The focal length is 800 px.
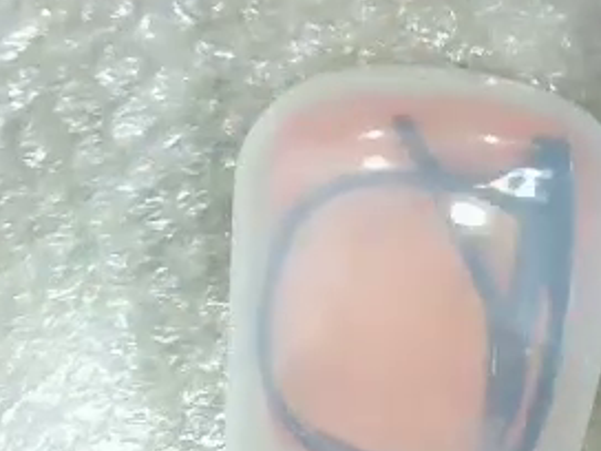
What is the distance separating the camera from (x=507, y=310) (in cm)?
11.9

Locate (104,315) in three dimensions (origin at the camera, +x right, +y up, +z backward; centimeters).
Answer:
(-3.8, -1.7, -15.1)

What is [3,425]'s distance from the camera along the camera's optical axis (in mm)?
160

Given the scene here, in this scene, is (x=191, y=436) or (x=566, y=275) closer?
(x=566, y=275)

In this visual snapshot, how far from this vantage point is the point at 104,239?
0.147 m

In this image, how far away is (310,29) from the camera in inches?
5.24

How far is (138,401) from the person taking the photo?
0.511 feet

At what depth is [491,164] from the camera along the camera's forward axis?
0.118 m

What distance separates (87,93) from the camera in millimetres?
139

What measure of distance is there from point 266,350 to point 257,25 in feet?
0.178

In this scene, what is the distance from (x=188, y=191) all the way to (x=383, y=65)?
0.041m

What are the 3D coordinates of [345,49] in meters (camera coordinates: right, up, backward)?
(0.007, 0.030, -0.133)

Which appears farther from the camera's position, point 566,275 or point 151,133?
point 151,133

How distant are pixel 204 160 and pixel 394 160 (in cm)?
3.7

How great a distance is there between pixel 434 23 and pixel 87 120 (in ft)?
0.207

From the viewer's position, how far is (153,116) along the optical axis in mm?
139

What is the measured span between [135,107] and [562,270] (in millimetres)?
77

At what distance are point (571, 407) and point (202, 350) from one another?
0.070 m

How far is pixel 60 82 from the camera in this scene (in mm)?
138

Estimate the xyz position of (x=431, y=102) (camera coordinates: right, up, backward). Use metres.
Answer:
(0.020, 0.019, -0.120)
